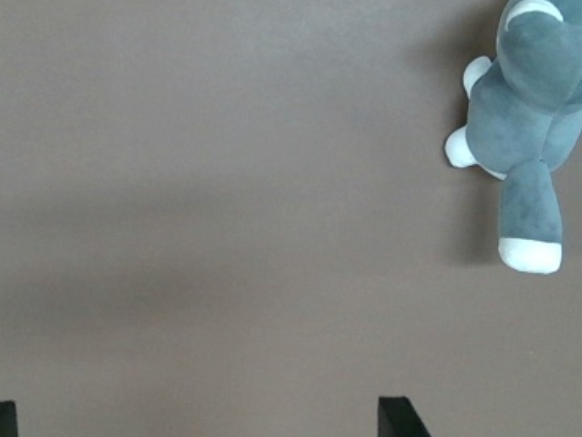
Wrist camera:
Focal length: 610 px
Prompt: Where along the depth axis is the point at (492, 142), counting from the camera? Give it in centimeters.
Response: About 57.2 cm.

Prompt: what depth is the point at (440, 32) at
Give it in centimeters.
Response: Estimated at 61.3 cm.

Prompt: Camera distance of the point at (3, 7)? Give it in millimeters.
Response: Roughly 573 mm.

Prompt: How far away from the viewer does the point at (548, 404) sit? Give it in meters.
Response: The depth is 0.707 m.

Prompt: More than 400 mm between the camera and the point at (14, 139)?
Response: Yep

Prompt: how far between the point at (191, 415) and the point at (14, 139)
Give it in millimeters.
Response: 352 mm

